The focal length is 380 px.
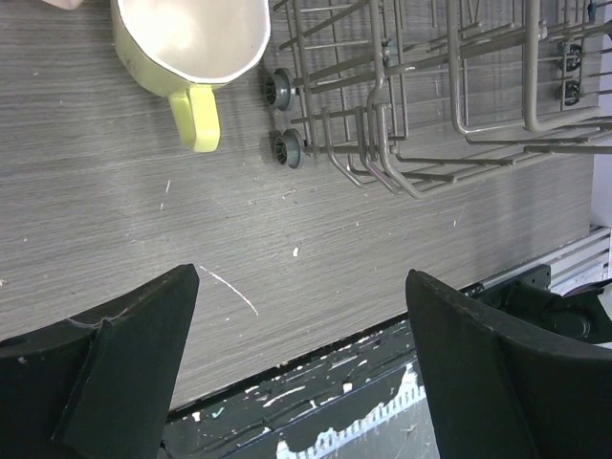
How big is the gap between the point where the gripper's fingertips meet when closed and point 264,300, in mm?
233

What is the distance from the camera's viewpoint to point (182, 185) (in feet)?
1.04

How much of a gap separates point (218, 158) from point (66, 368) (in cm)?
27.7

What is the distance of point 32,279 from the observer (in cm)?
27.6

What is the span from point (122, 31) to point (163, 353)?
6.77 inches

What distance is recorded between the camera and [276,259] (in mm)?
372

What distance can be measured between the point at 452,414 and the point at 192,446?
1.099 ft

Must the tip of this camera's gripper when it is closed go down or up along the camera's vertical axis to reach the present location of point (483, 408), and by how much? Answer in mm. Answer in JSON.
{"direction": "down", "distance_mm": 24}

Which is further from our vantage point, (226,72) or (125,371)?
(226,72)

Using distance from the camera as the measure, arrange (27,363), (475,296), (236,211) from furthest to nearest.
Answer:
(475,296)
(236,211)
(27,363)

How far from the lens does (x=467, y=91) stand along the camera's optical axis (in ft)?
1.46

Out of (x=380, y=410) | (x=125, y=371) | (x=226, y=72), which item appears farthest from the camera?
(x=380, y=410)

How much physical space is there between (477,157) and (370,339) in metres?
0.27

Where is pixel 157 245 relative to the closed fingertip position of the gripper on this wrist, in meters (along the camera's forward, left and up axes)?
(0.166, 0.123, 0.005)

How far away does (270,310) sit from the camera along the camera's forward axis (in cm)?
37.8

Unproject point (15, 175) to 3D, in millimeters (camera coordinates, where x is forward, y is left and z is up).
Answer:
(261, 205, 39)

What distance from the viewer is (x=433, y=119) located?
1.455ft

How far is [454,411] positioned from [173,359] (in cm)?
8.8

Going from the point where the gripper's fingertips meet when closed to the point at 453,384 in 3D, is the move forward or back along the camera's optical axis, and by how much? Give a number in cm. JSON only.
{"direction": "back", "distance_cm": 4.7}

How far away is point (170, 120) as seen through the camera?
30.4 centimetres

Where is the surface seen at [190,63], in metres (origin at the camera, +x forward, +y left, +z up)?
(0.290, 0.090, 0.131)

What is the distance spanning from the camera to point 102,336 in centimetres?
8.1

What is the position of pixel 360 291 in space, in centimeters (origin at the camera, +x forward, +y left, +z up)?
(43.0, -6.2, -6.9)

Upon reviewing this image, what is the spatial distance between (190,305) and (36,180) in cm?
20.6

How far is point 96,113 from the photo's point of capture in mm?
278

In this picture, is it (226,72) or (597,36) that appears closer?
(226,72)
